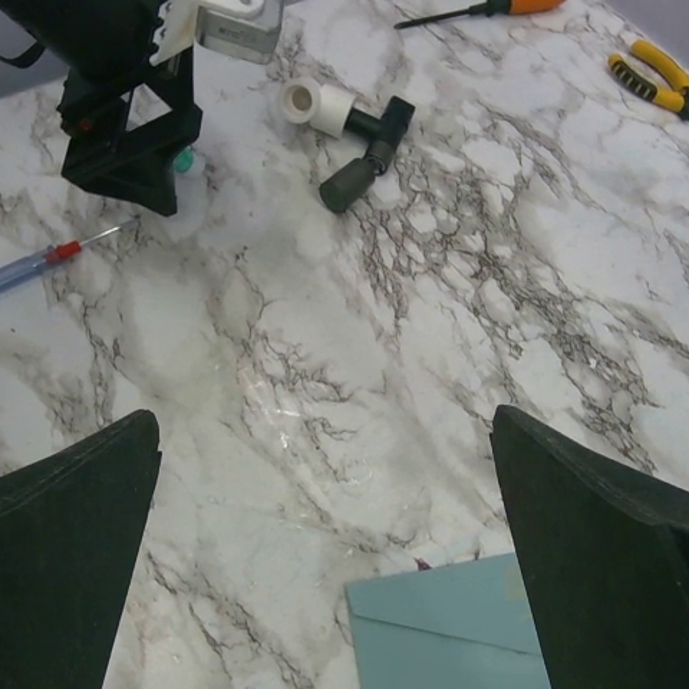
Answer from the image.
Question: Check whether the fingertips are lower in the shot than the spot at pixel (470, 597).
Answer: No.

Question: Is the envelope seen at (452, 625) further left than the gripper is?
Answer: No.

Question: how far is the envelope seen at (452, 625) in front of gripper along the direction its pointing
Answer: It's 0.8 cm.

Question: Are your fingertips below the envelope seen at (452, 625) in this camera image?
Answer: No.

